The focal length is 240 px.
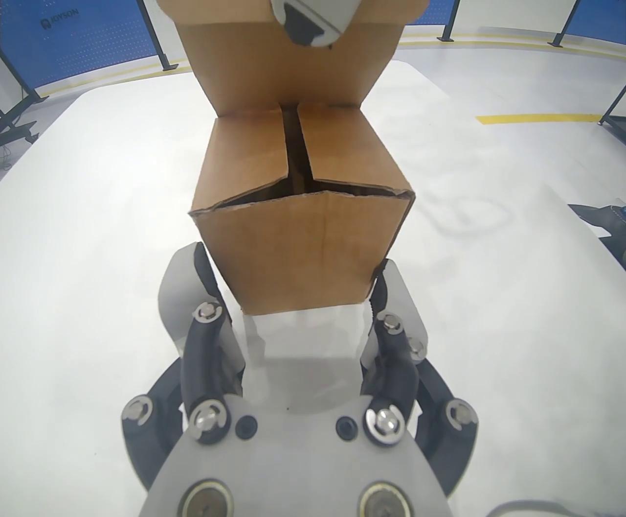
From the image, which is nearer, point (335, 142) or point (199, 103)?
point (335, 142)

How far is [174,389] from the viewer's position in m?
0.081

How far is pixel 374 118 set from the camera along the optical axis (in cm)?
29.3

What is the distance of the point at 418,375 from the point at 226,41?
136 millimetres

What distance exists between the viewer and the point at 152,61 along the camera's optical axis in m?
2.224

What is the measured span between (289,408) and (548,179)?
66.24 inches

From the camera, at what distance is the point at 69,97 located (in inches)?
85.70

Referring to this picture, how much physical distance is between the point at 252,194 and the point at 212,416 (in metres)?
0.069

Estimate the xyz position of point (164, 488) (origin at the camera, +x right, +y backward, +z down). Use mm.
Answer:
(-29, -46, 48)

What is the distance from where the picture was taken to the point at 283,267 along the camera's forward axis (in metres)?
0.110

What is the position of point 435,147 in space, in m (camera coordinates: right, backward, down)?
(0.150, -0.252, -0.127)

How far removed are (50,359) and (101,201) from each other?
0.486 ft

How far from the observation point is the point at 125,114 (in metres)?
0.320

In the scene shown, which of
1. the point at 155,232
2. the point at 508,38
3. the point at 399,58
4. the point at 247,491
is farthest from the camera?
the point at 508,38

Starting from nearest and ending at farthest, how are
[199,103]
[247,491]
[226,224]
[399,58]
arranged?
[247,491], [226,224], [199,103], [399,58]

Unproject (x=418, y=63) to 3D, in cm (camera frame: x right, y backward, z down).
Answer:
(108.8, -200.8, -181.3)

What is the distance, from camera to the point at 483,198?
20.5cm

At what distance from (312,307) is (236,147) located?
0.321ft

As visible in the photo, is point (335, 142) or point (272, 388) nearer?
point (335, 142)

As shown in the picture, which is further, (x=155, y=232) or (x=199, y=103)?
(x=199, y=103)

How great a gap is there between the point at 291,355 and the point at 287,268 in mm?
56

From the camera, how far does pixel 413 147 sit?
0.253 metres

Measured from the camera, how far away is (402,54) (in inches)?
85.29
